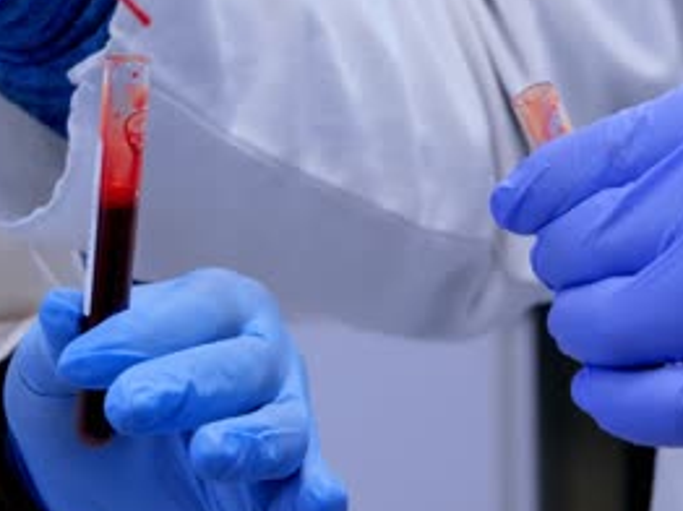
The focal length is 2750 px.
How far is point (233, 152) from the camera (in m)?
0.822
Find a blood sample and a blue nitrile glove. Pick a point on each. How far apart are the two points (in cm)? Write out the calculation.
Blood sample: at (116, 212), depth: about 71.7 cm
Blue nitrile glove: at (173, 421), depth: about 69.4 cm
Gap across the image: about 5.5 cm
Depth gap = 71.7 - 69.4 = 2.3 cm
Distance = sqrt(gap across the image^2 + depth gap^2) = sqrt(5.5^2 + 2.3^2) = 6.0 cm
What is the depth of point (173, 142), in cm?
81.5
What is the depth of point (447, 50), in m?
0.882
